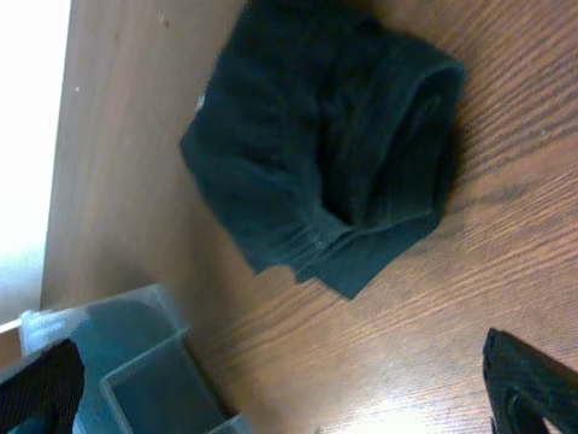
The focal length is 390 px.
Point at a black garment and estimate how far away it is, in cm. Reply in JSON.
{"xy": [317, 154], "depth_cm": 18.9}
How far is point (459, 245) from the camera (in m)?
0.184
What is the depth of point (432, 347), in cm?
20.9
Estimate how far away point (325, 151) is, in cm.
18.7
